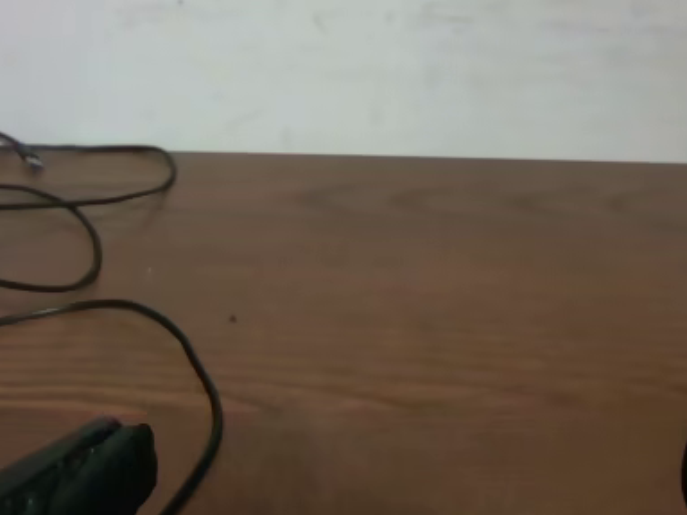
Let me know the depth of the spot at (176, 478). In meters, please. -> 0.291
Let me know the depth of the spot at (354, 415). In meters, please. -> 0.319
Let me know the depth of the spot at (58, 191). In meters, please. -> 0.545
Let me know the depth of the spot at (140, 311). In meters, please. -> 0.399
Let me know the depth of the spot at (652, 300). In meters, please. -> 0.399
